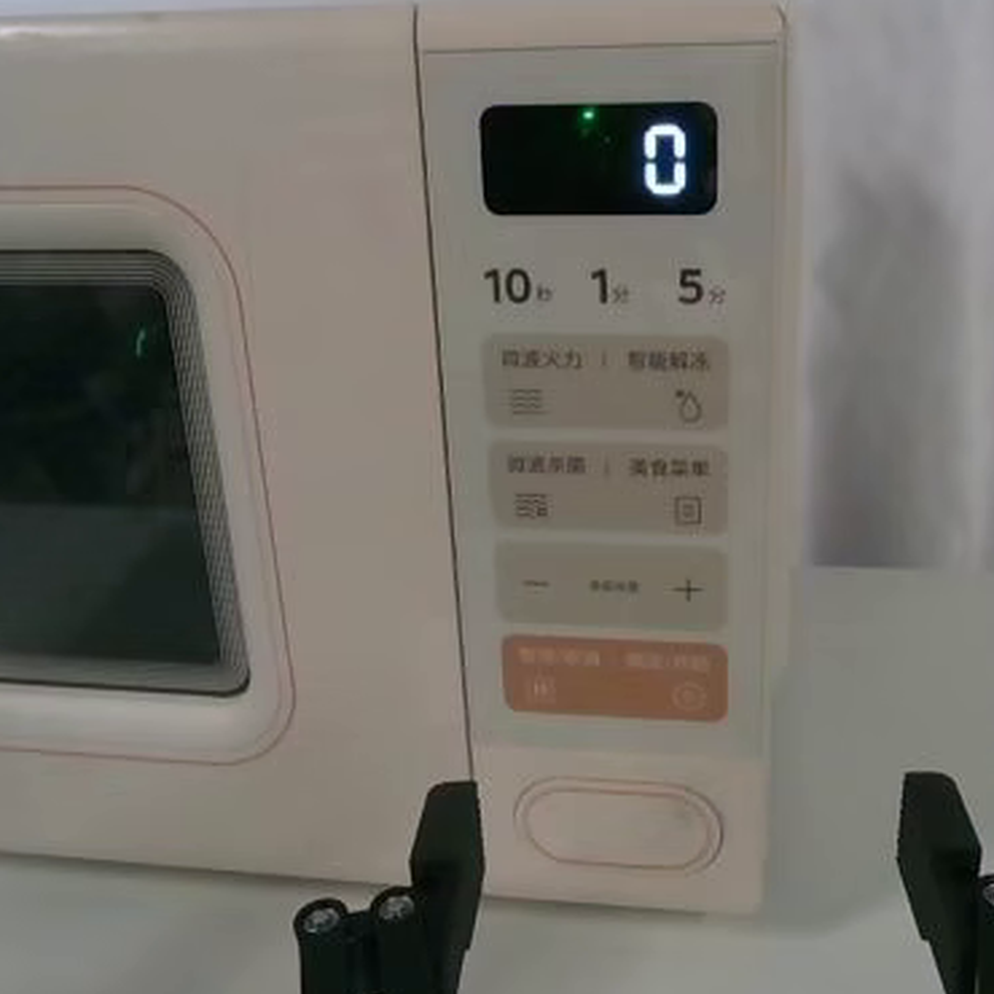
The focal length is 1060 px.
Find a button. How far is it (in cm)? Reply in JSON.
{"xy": [624, 823], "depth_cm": 29.5}
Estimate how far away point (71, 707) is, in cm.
31.0
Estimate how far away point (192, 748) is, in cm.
30.7
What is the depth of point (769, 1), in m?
0.231
